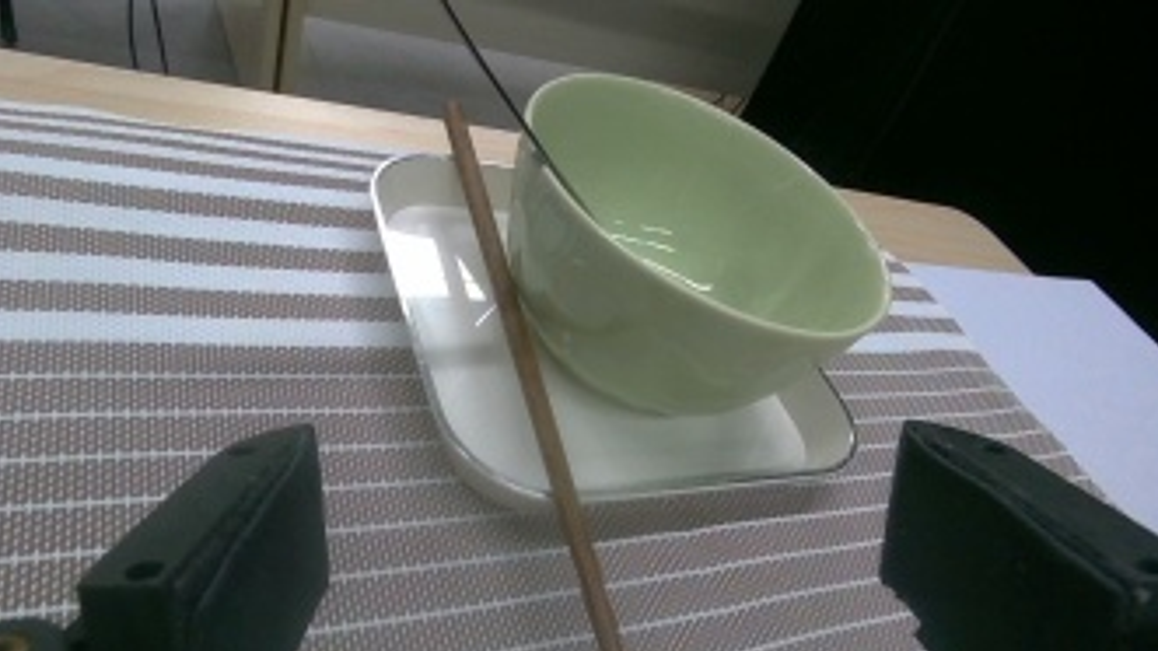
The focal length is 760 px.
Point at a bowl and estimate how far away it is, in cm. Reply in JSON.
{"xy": [704, 204], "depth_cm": 27.6}
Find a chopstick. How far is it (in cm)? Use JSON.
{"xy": [519, 337], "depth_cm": 22.1}
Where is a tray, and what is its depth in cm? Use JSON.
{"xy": [641, 453], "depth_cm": 23.8}
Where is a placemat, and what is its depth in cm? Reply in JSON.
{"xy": [92, 285], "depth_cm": 21.0}
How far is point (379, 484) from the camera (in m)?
0.201
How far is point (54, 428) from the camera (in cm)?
17.9
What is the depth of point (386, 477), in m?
0.203
